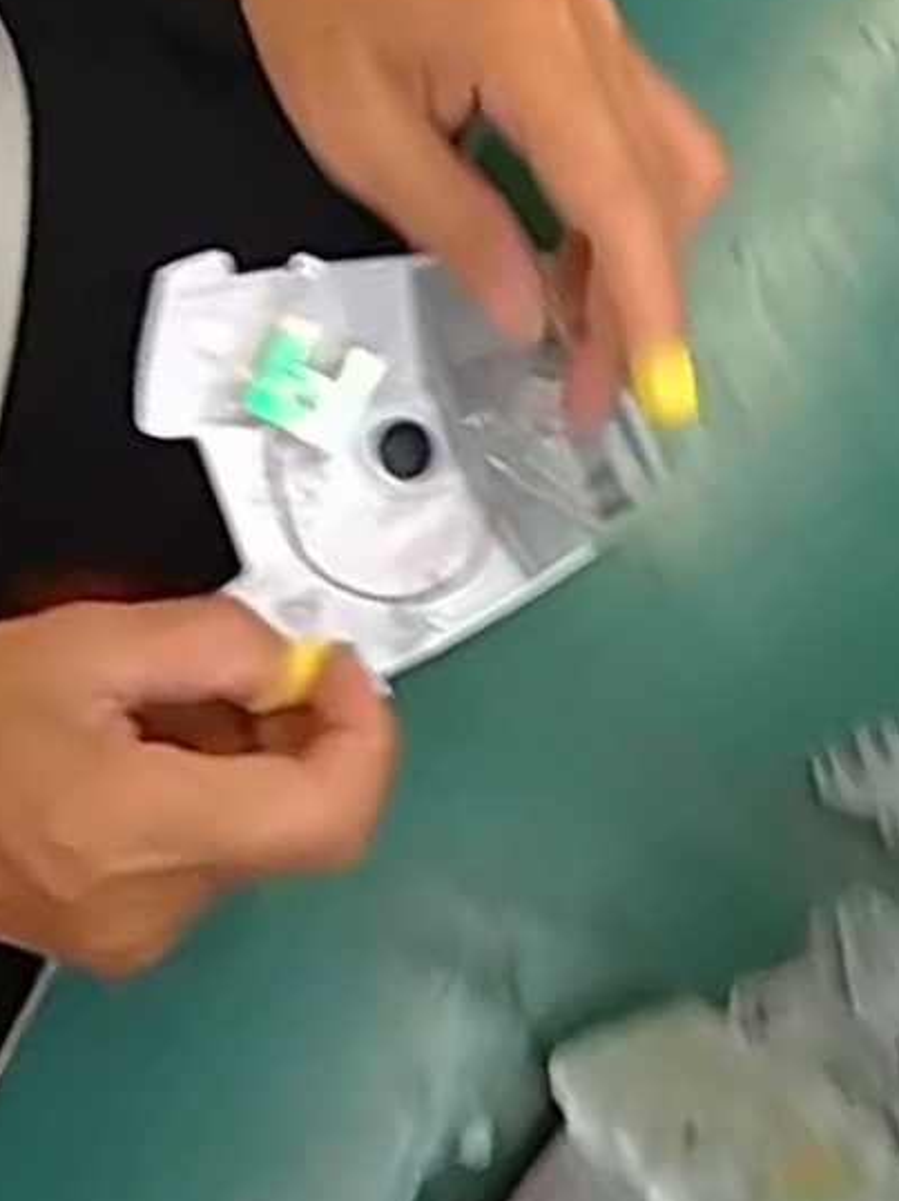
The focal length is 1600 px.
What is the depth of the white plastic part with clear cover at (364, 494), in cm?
37.6
